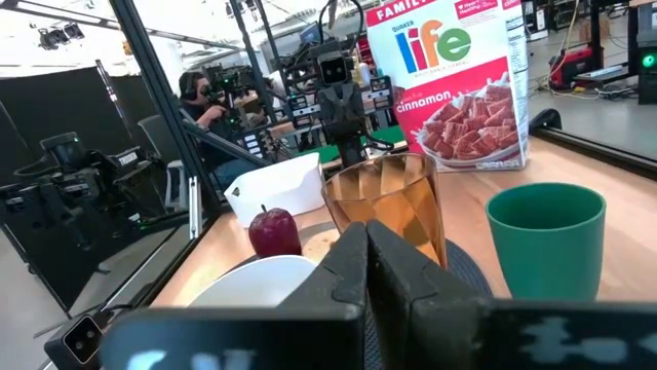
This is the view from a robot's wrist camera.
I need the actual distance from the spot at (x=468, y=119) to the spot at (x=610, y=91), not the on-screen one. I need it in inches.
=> 161.8 inches
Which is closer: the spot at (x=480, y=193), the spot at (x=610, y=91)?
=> the spot at (x=480, y=193)
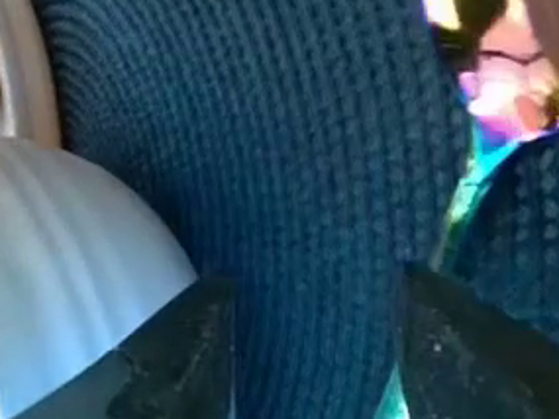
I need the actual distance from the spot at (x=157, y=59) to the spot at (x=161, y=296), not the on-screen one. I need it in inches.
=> 3.1 inches
